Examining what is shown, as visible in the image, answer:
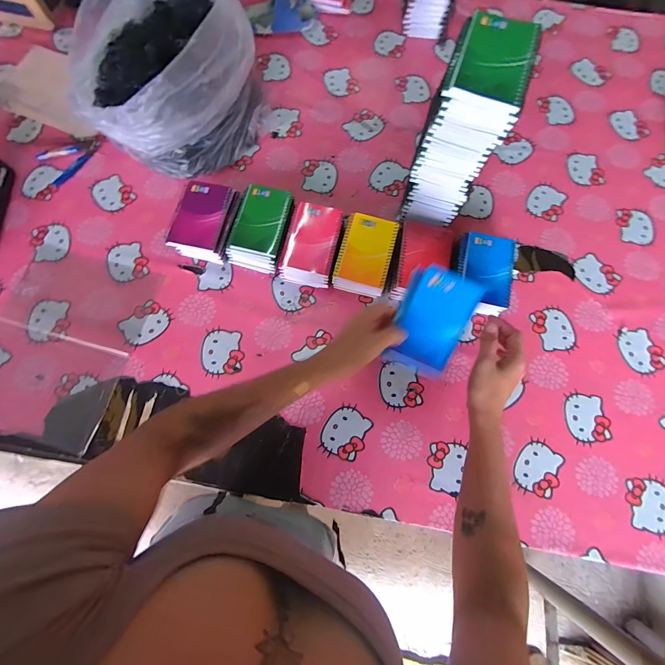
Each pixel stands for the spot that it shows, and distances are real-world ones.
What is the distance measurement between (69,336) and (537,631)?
5.404 feet

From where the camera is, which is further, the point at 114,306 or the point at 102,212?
the point at 102,212

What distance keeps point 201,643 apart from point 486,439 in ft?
1.17

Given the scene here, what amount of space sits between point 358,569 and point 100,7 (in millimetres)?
1811

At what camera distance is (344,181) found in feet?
2.24

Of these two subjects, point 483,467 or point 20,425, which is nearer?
point 483,467

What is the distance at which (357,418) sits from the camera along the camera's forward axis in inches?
21.96

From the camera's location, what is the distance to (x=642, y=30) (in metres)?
0.81

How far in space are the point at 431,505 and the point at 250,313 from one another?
44.6 centimetres

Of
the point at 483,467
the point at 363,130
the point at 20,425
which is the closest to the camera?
the point at 483,467

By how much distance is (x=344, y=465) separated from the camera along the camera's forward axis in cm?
53.9

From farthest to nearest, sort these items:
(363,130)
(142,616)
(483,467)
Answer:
(363,130) > (483,467) > (142,616)

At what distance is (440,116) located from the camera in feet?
1.35

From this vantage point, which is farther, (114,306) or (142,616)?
(114,306)

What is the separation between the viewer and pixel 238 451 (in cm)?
54.0

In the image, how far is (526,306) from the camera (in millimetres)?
610

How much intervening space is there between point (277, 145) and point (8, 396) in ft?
2.28

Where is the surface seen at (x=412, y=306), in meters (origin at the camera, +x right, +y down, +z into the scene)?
(0.110, -0.036, 0.450)

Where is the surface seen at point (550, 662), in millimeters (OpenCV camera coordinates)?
(714, 1080, 1073)

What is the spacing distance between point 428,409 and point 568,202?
1.722ft

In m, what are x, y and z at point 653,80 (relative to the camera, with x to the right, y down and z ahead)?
(0.758, -0.596, 0.775)

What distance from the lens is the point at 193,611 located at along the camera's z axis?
0.680ft

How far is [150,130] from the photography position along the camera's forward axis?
0.58m
